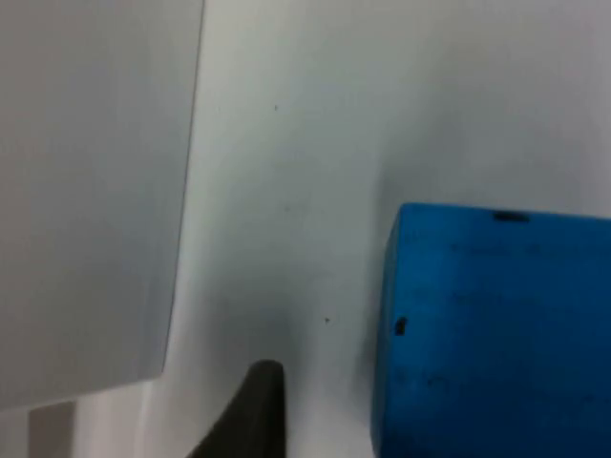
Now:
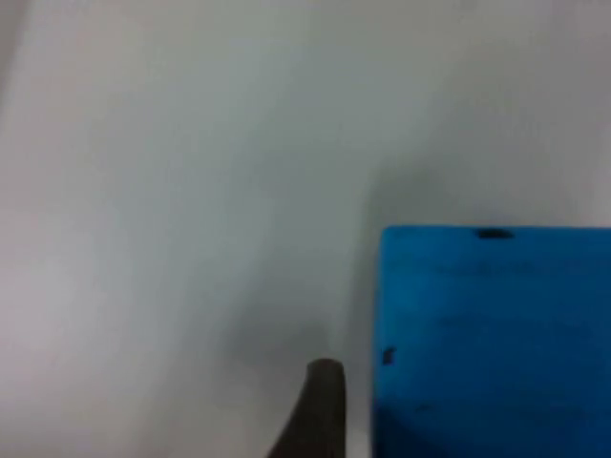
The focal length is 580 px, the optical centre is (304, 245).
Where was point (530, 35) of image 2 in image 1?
out of view
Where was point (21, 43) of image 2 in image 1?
out of view
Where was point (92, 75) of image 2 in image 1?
out of view
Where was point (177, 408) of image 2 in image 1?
out of view
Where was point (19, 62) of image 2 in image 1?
out of view
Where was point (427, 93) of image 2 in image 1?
out of view
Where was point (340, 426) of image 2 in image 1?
on the gripper
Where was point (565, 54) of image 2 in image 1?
out of view
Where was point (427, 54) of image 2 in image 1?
out of view
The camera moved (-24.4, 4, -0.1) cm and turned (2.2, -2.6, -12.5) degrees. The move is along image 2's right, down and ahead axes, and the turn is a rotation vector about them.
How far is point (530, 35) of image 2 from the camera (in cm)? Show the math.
Same point in image 1: out of view, so can't triangulate
Depth by eye ≈ 18.0 cm
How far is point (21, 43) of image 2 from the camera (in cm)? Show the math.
Same point in image 1: out of view, so can't triangulate
Depth by eye ≈ 19.8 cm
